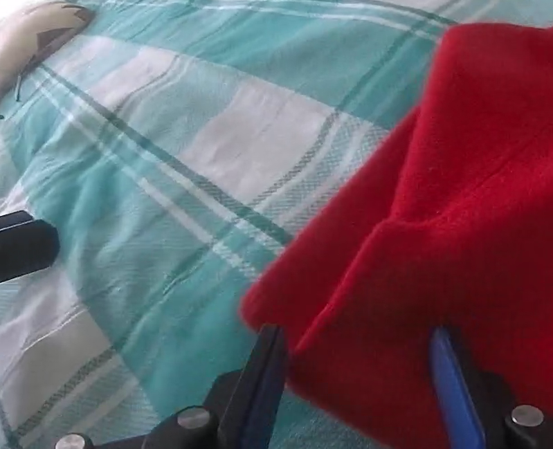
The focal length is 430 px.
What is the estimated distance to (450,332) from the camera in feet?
0.325

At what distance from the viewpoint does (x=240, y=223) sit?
20.5 centimetres

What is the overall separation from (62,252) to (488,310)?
0.750 feet

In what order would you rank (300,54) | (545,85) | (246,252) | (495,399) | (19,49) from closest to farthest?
(495,399)
(545,85)
(246,252)
(300,54)
(19,49)

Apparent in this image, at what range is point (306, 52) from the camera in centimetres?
25.4

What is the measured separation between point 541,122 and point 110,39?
1.489 feet

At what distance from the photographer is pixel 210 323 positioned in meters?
0.175

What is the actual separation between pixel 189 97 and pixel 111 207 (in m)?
0.093

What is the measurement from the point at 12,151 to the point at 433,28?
39.6cm

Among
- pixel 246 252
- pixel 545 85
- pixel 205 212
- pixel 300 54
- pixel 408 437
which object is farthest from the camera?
pixel 300 54

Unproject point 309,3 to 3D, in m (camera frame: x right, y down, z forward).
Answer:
(0.019, -0.170, 0.298)

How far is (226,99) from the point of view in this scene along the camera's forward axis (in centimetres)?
26.3

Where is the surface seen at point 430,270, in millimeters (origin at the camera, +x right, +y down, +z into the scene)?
(42, 13, 111)

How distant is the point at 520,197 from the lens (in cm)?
11.5

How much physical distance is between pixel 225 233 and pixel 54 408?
123 millimetres

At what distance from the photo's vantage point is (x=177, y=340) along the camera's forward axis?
0.177m

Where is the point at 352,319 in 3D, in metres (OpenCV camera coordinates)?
(0.021, 0.026, 0.114)

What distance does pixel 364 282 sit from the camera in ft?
0.379

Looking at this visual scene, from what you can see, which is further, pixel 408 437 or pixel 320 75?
pixel 320 75

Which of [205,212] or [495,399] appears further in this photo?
[205,212]

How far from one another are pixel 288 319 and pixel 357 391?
36 mm

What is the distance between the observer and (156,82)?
313mm

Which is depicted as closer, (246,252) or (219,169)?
(246,252)
